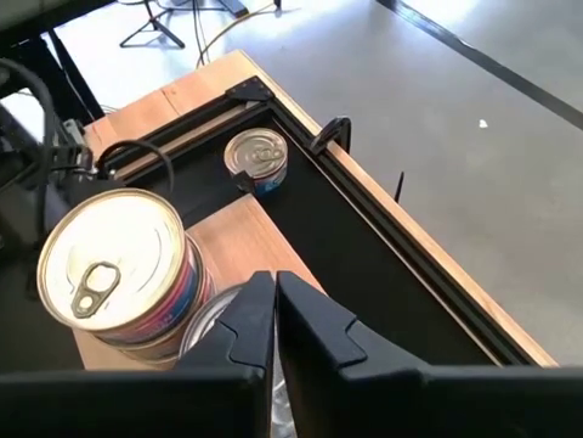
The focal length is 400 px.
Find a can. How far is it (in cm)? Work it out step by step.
Location: (255, 150)
Edge pixels: (235, 137), (283, 178)
Span in the image = sqrt((283 - 235)^2 + (178 - 137)^2) = 63 px
Actual span: about 9.1 cm
Distance = focal length * actual span / span in the image = 400 * 9.1 / 63 = 57.8 cm
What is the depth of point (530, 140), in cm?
151.4
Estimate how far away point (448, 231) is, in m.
1.38
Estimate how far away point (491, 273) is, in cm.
127.5
